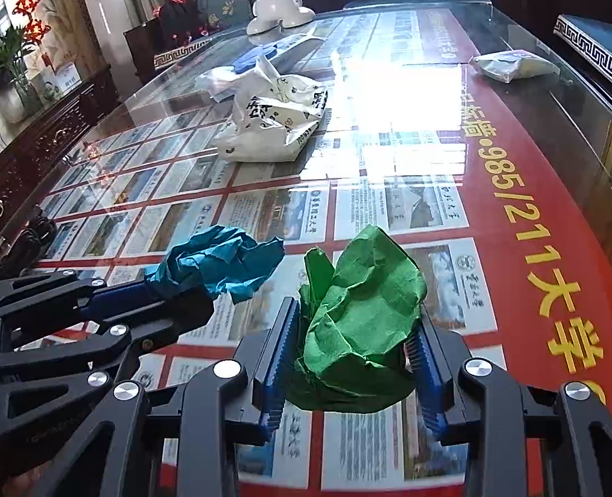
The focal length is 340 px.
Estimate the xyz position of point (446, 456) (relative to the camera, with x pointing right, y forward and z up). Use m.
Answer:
(0.063, 0.133, -0.102)

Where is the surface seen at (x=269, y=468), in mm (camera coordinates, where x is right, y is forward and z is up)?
(-22, 151, -115)

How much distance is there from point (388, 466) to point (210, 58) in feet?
3.125

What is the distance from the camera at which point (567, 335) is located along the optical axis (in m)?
0.148

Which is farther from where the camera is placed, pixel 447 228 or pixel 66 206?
pixel 66 206

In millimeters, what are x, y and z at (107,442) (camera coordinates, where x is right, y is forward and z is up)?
(-45, 58, -43)

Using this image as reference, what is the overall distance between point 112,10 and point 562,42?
268.7 centimetres

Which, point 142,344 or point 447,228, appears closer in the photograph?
point 142,344

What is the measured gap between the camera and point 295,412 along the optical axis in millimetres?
170

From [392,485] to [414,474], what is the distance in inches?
0.46

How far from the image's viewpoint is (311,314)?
11.9cm

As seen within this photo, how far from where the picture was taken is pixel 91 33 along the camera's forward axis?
1833mm

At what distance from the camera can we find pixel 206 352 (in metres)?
0.209

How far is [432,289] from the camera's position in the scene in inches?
7.76

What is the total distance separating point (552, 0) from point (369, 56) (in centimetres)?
116.7

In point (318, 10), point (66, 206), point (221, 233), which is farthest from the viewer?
point (318, 10)

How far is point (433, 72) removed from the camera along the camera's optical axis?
0.413 meters

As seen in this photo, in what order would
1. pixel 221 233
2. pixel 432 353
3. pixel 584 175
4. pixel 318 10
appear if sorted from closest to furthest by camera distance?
pixel 432 353 → pixel 221 233 → pixel 584 175 → pixel 318 10

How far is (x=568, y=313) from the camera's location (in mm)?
156

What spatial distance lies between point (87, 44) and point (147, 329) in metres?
2.807

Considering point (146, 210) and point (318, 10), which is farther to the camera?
point (318, 10)

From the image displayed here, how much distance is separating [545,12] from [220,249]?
1617 millimetres

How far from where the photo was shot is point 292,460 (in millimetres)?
152
